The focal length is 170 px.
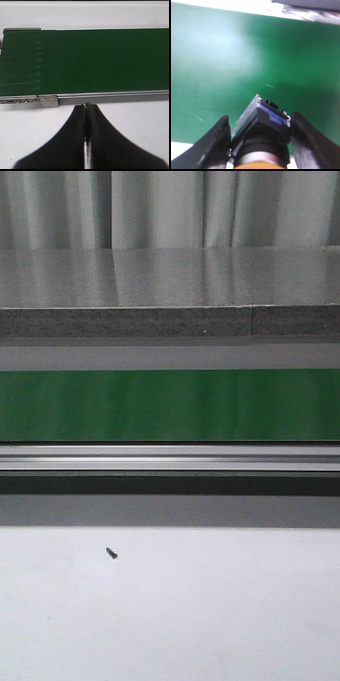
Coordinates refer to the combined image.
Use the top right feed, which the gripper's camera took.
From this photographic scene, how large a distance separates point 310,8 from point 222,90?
12.1 centimetres

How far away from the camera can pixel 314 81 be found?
0.175 meters

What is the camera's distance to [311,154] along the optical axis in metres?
0.075

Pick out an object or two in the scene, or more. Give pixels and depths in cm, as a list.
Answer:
- green belt (211, 63): 17.4 cm

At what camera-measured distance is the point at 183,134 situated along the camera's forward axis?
0.643 feet

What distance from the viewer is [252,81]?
17.7cm

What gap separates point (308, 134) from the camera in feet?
0.276

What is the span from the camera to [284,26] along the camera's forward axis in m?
0.161

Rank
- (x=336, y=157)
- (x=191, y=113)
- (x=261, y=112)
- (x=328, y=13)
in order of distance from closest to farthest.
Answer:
(x=336, y=157) < (x=261, y=112) < (x=328, y=13) < (x=191, y=113)

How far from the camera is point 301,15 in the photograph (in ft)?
0.563

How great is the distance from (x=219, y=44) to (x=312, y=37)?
0.090 metres

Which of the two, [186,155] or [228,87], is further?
[228,87]

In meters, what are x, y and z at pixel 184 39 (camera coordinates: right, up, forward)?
(-0.068, 0.043, 0.168)

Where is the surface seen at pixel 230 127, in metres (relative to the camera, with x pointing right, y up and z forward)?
(-0.015, -0.026, 0.105)

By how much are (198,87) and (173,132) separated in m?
0.061

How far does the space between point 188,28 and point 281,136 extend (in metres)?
0.131

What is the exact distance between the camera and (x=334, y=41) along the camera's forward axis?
16.3 centimetres

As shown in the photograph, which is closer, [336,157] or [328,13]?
[336,157]
